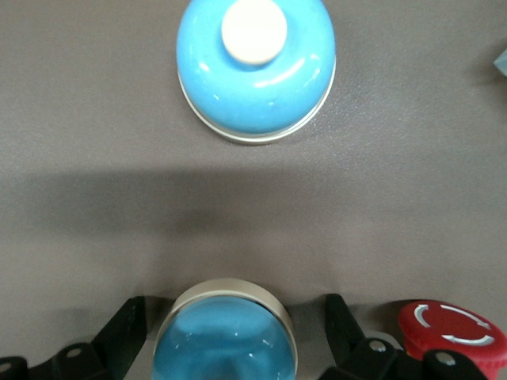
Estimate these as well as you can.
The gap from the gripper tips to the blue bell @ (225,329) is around 5.2 cm.
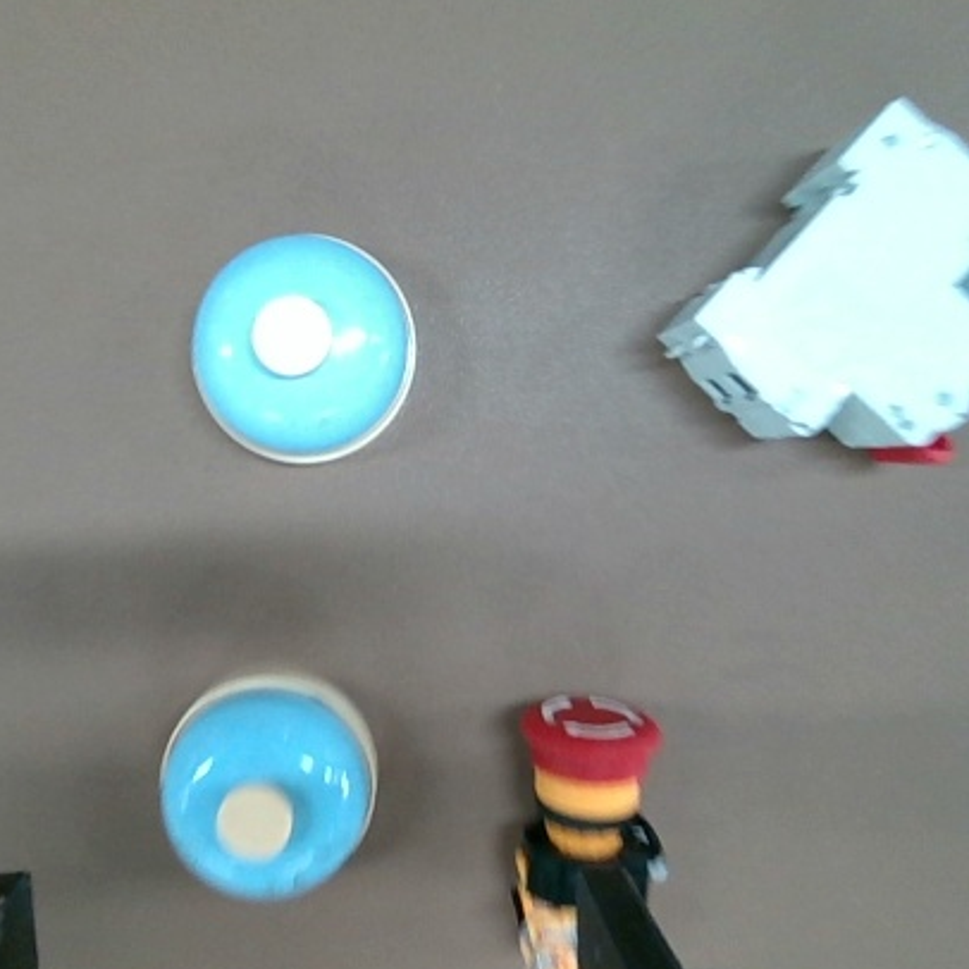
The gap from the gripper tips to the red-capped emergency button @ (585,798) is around 11.1 cm.
